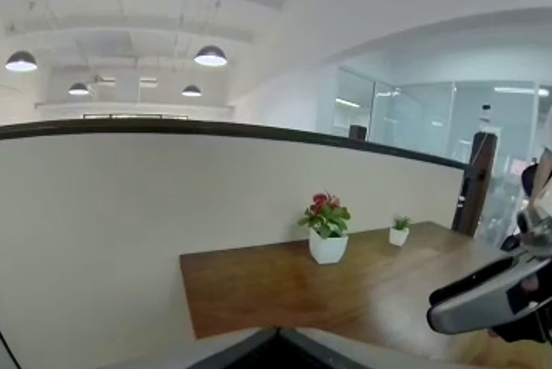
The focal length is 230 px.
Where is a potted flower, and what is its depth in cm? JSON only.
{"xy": [326, 218], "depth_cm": 48.4}
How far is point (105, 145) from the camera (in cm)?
36.4
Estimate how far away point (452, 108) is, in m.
2.935
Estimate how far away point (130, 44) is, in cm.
373.2
